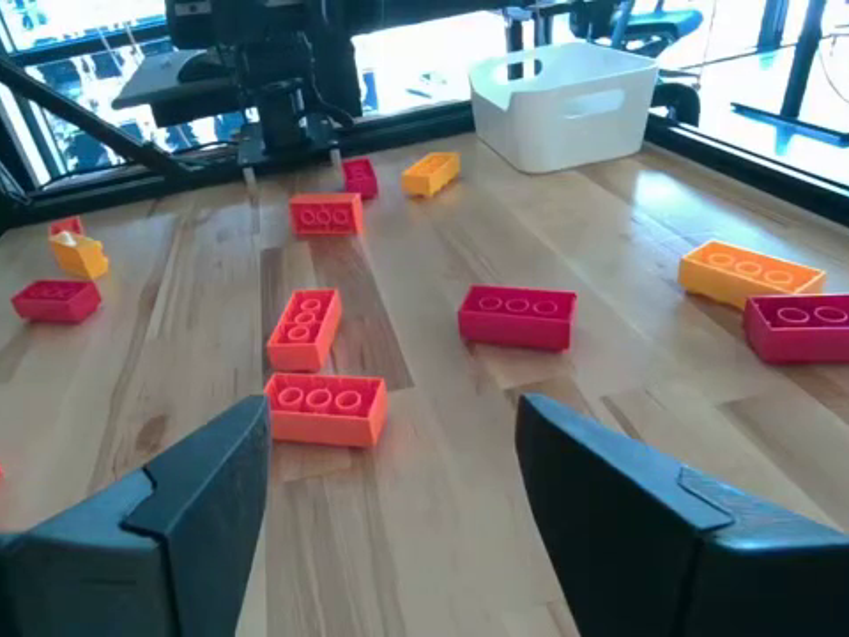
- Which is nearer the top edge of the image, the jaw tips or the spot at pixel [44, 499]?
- The jaw tips are closer to the top edge than the spot at pixel [44, 499].
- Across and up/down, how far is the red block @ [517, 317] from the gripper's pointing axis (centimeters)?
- In the tool frame, pointing the fingers straight at the red block @ [517, 317] calls for a shift of 8.8 centimeters to the right and 5.9 centimeters down.
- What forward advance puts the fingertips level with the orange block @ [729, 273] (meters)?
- About 0.226 meters along the axis.
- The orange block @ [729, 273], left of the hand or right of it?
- That's right.
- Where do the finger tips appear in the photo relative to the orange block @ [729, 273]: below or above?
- In the photo, the finger tips are below the orange block @ [729, 273].
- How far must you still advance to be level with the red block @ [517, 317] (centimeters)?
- Roughly 21.5 centimeters ahead of the tips.
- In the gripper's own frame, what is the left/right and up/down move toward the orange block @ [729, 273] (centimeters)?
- Move the gripper 21.3 centimeters to the right and 3.5 centimeters down.
